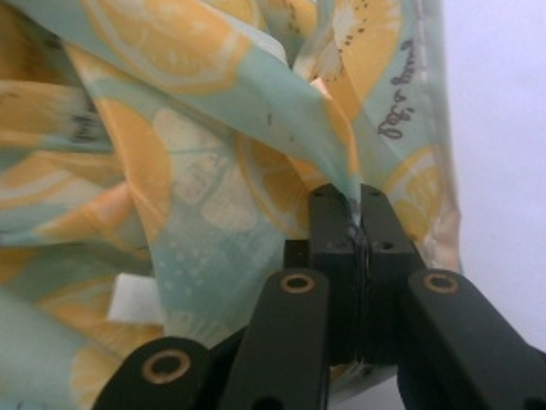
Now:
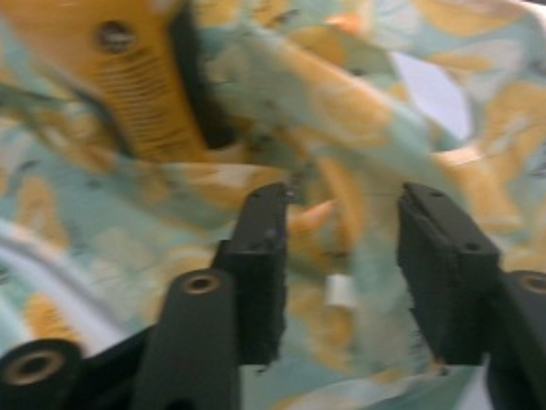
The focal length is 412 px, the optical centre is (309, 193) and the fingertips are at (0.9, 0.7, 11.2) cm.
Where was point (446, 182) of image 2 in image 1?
[271, 128]
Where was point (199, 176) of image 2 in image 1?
out of view
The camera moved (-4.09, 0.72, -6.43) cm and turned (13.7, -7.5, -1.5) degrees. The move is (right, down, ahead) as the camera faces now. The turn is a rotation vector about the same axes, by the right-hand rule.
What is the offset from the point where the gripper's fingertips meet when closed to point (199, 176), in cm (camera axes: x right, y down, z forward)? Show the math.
Same point in image 1: out of view, so can't triangulate
Depth by eye ~ 17.3 cm
Right of the camera = (x - centre x) * depth / focal length = (199 - 309) * 17.3 / 412 = -4.6 cm
Down from the camera = (y - centre y) * depth / focal length = (176 - 193) * 17.3 / 412 = -0.7 cm
From the fingertips = (right, down, depth) - fingertips = (-4.6, -0.7, 17.3) - (0.9, 0.7, 11.2) = (-5.5, -1.4, 6.1) cm
Is that point where the fingertips would close? no
